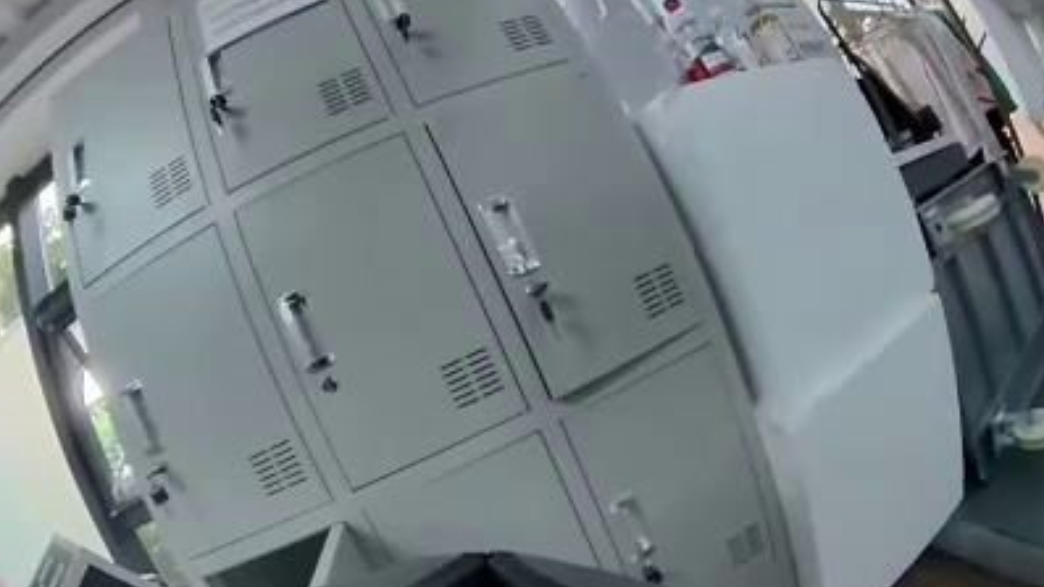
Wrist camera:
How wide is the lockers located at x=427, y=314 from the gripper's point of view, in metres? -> roughly 0.221 metres
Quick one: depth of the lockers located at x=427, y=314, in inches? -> roughly 20.0 inches
